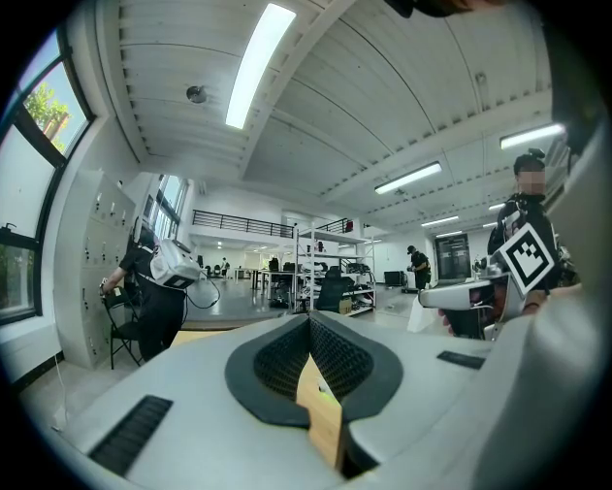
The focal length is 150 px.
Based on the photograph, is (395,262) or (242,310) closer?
(242,310)

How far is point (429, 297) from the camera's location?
0.17m

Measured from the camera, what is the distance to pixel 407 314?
2788 millimetres

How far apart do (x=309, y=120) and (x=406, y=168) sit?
5.905 feet

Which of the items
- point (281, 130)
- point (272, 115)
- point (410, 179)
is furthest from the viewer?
point (410, 179)

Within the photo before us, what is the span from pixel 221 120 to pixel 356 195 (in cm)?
293.5

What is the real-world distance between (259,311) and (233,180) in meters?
2.38

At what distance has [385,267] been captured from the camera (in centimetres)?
523.3

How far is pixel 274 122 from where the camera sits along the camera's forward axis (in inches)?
57.37

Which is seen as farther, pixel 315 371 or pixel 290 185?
pixel 290 185

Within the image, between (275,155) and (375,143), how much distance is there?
1497mm

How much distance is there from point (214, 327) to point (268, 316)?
89.2cm

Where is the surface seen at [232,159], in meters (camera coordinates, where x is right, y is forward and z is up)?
(-1.207, 2.052, 1.397)

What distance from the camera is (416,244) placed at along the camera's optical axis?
14.965 feet

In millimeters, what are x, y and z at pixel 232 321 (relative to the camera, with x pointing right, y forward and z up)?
(-1213, 2116, -1268)

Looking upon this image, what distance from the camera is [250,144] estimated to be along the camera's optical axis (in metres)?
1.60

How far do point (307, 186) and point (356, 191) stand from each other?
108.5 cm

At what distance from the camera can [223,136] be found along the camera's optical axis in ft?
5.13

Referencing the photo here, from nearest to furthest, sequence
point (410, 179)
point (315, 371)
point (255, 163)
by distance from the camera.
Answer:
point (315, 371) → point (410, 179) → point (255, 163)

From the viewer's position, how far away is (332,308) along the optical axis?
1743mm

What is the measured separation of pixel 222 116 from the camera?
1.27 meters

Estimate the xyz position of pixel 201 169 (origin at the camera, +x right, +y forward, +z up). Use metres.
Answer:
(-1.731, 1.961, 1.249)

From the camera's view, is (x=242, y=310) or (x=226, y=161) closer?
(x=226, y=161)
